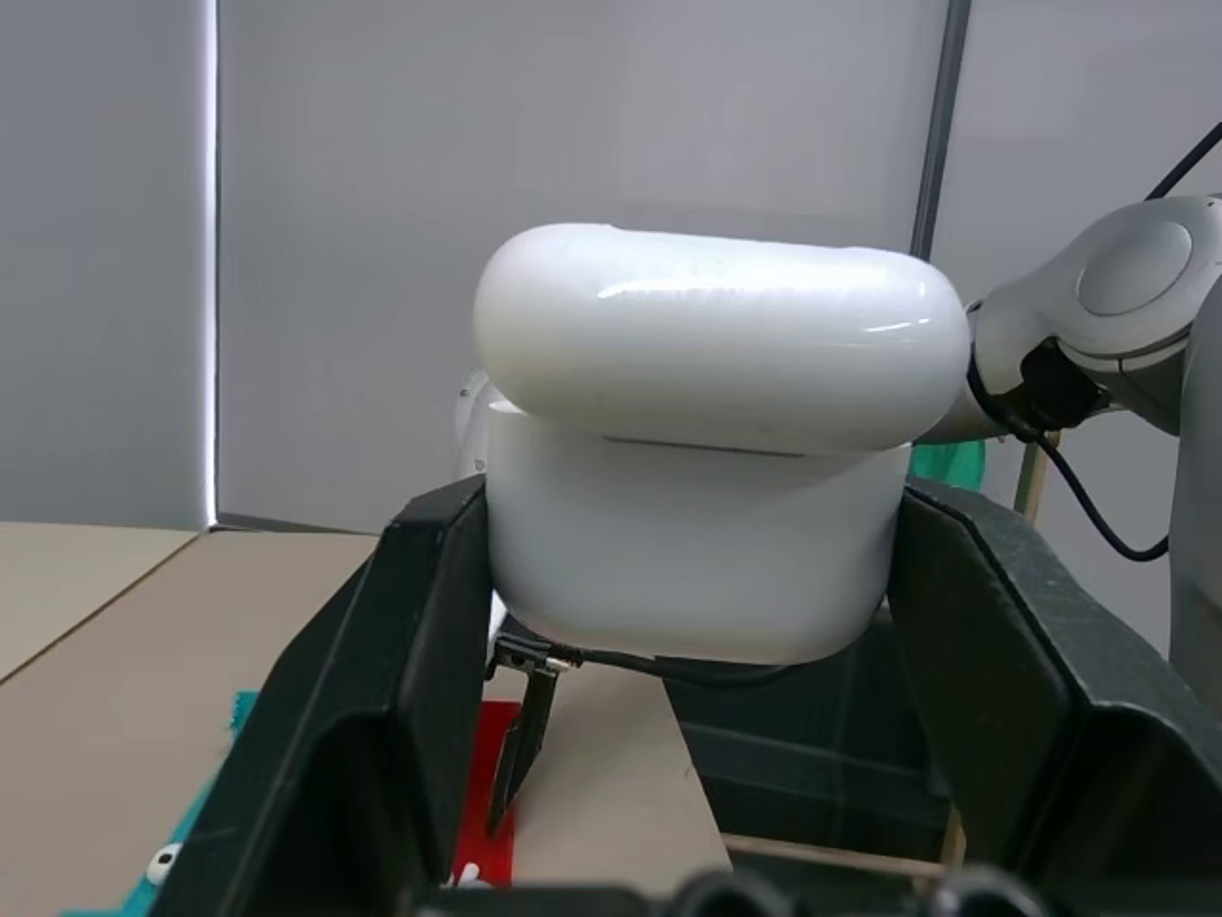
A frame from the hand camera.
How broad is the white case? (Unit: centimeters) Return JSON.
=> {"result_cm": 5.0}
